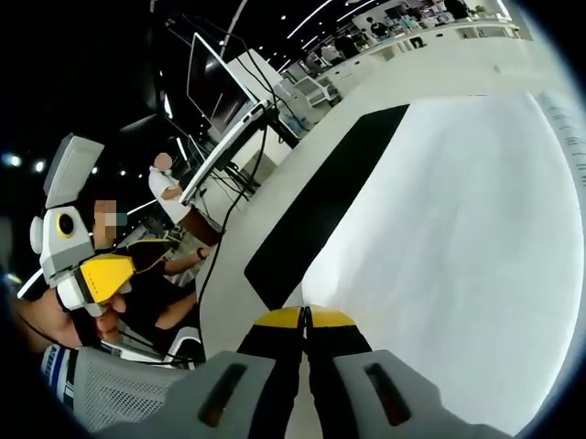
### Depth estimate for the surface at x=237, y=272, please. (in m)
0.242 meters

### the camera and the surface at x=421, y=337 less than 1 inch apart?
no

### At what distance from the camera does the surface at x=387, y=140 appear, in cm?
19.5 centimeters

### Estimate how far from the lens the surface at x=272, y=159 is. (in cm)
179.8 centimeters

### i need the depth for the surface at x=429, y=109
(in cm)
17.1 centimeters

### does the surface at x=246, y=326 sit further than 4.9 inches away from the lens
yes

